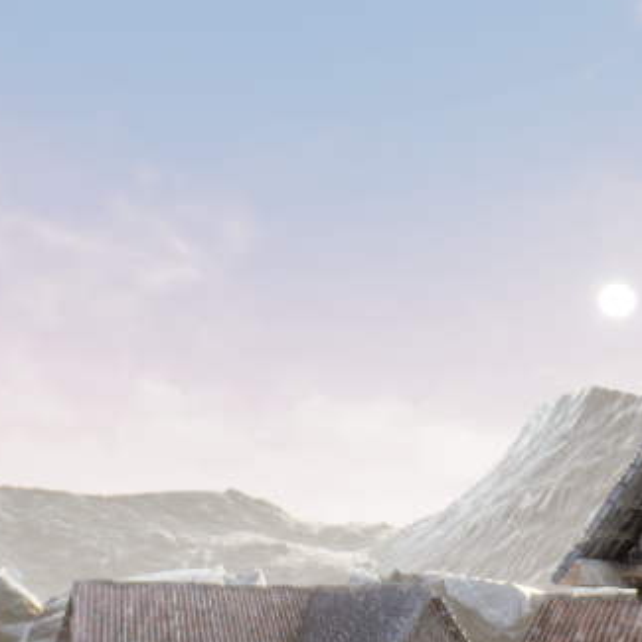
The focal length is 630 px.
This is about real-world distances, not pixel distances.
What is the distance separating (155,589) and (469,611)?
19951 millimetres

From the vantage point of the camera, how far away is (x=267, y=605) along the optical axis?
21731 mm

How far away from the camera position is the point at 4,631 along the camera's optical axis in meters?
34.5

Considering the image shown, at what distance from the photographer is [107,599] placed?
19908 mm

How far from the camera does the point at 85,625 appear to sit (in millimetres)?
18857

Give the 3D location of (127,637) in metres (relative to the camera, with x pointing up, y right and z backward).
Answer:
(-8.97, -5.36, -18.95)

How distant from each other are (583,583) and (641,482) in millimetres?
1246

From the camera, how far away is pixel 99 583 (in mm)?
20278

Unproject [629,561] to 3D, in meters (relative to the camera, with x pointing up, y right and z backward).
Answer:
(-2.68, 3.46, -6.81)

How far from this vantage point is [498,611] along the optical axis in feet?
109

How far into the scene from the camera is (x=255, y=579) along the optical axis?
130 feet

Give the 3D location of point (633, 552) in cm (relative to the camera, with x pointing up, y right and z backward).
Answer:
(-255, 347, -675)

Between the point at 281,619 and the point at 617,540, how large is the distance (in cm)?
1697

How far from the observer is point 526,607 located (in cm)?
3302

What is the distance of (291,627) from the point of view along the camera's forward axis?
69.4ft
